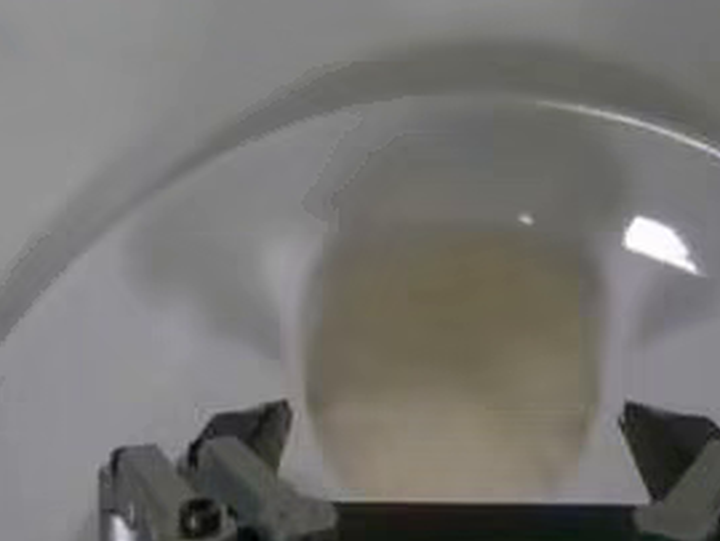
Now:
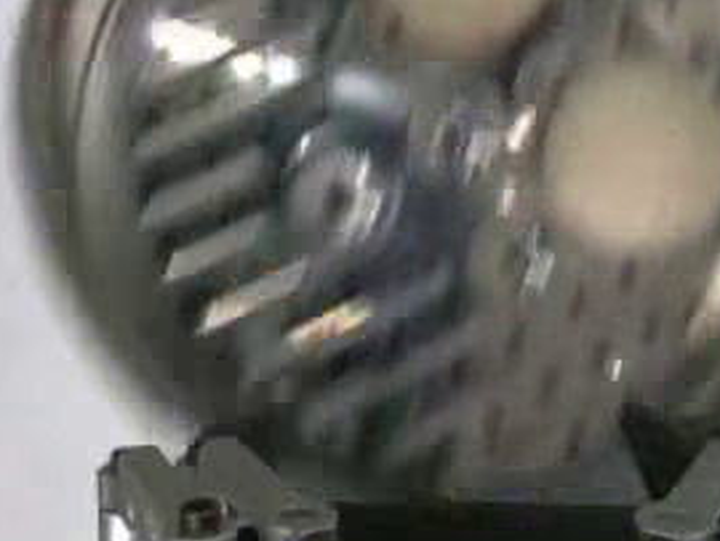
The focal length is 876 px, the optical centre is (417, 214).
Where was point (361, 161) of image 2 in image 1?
out of view
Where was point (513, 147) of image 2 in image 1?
out of view
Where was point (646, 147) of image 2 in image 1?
out of view
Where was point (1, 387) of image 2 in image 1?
out of view
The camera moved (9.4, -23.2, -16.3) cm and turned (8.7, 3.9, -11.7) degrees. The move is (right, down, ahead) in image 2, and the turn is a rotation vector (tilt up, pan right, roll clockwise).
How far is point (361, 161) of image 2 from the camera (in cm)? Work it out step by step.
In image 1: out of view, so can't triangulate
Depth: about 34.8 cm
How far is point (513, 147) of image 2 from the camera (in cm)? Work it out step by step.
In image 1: out of view, so can't triangulate
Depth: about 35.6 cm
